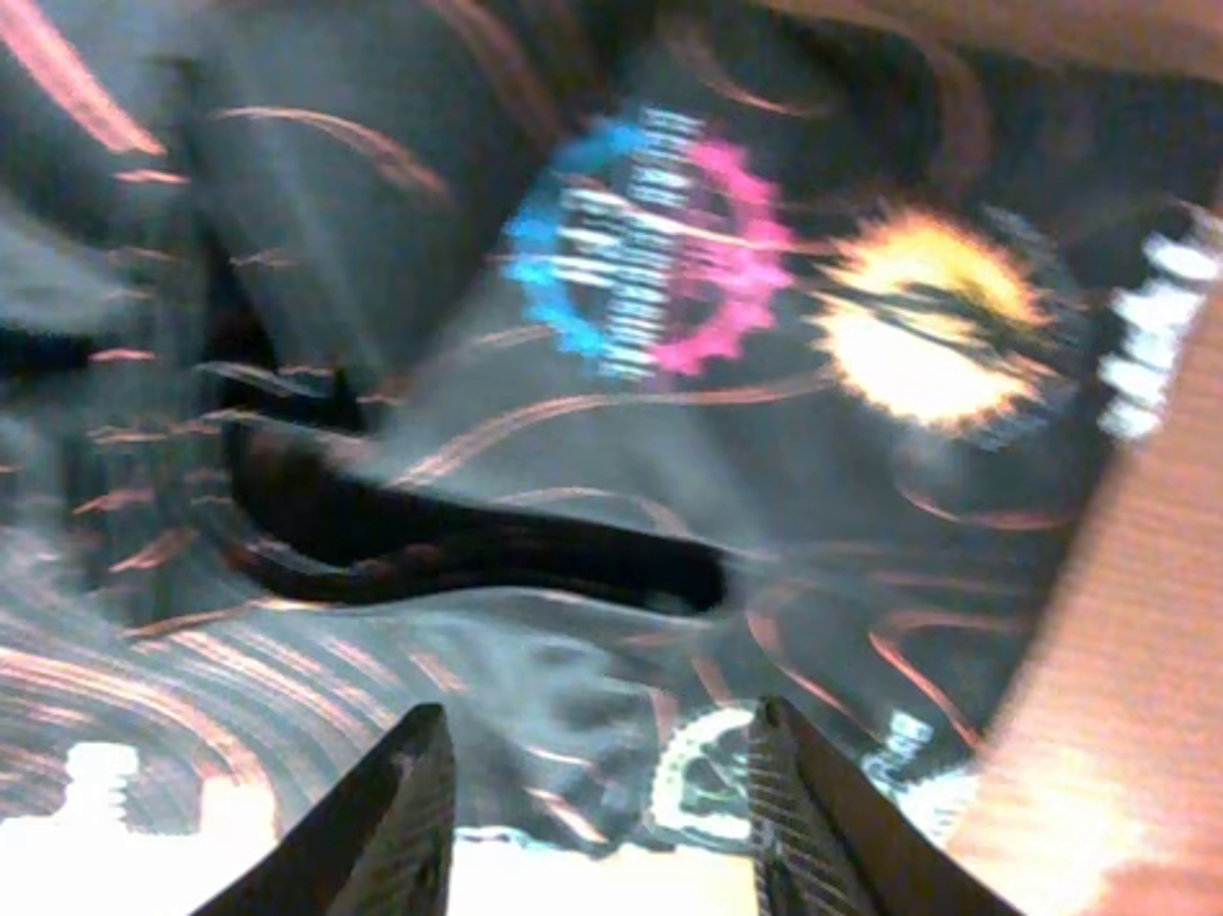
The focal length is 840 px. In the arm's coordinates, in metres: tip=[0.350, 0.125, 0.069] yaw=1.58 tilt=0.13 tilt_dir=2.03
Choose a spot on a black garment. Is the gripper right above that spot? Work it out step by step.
Black garment: at (561, 313)
Where the gripper would land: (552, 485)
Error right in the image: about 0.002 m
Error up in the image: about 0.035 m
Image right, in the arm's axes = (cos(yaw), sin(yaw)) = (cos(1.58), sin(1.58)) = (-0.009, 1.000)
Image up, in the arm's axes = (-sin(yaw), cos(yaw)) = (-1.000, -0.009)
Move = error right * image right + error up * image up = 0.002 * (-0.009, 1.000) + 0.035 * (-1.000, -0.009) = (-0.035, 0.002) m
New position = tip + move = (0.350, 0.125) + (-0.035, 0.002) = (0.315, 0.127) m
Length of the move = sqrt((-0.035)^2 + 0.002^2) = 0.035 m
Lined up (within 0.02 m)? 0.035 >= 0.02, so no
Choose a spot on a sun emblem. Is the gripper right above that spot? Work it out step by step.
Sun emblem: at (940, 321)
Where the gripper would land: (552, 485)
Error right in the image: about 0.076 m
Error up in the image: about 0.033 m
Image right, in the arm's axes = (cos(yaw), sin(yaw)) = (cos(1.58), sin(1.58)) = (-0.009, 1.000)
Image up, in the arm's axes = (-sin(yaw), cos(yaw)) = (-1.000, -0.009)
Move = error right * image right + error up * image up = 0.076 * (-0.009, 1.000) + 0.033 * (-1.000, -0.009) = (-0.034, 0.076) m
New position = tip + move = (0.350, 0.125) + (-0.034, 0.076) = (0.316, 0.201) m
Length of the move = sqrt((-0.034)^2 + 0.076^2) = 0.083 m
Lined up (within 0.02 m)? 0.083 >= 0.02, so no
